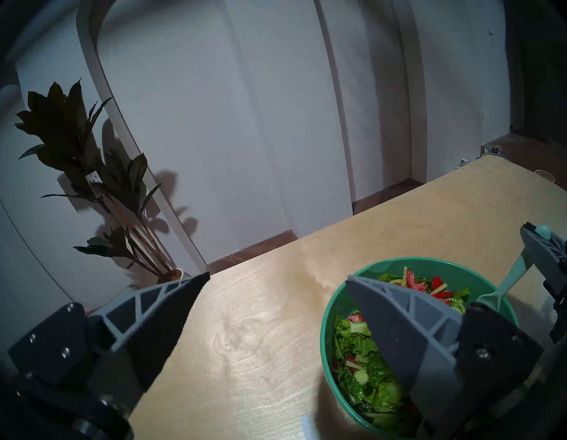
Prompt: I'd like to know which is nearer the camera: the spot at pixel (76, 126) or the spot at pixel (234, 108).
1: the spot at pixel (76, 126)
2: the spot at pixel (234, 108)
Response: 1

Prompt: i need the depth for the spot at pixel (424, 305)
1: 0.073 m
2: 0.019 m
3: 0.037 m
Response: 1

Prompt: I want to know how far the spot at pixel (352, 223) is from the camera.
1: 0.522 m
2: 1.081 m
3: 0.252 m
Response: 1

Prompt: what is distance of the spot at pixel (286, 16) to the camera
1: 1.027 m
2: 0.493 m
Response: 1

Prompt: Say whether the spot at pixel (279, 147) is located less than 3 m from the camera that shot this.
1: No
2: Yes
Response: 2

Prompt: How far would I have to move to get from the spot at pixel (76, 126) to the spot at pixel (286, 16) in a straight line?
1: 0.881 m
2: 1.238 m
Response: 2

